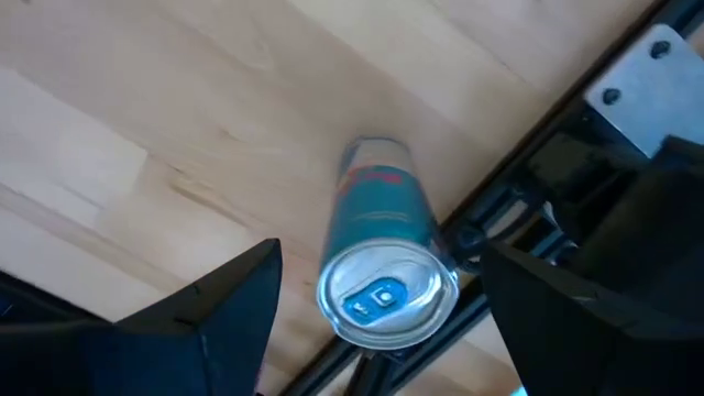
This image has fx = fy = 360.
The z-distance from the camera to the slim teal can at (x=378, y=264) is 11.4 cm.
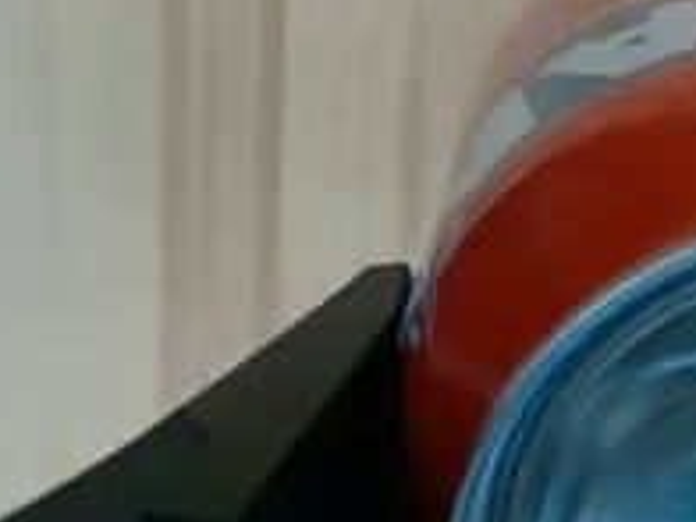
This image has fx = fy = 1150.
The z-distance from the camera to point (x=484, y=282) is 8.3 cm.
